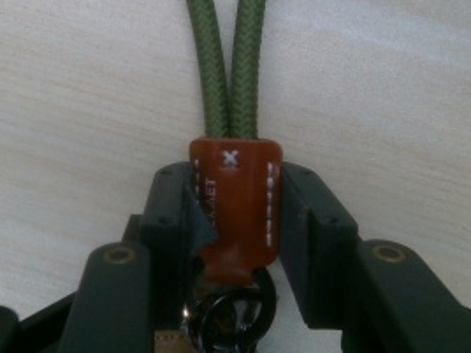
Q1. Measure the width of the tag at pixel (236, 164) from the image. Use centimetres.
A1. 1.7

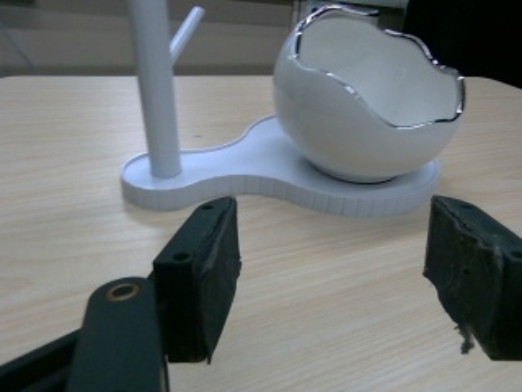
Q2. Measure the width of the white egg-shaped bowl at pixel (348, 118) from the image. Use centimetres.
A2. 12.4

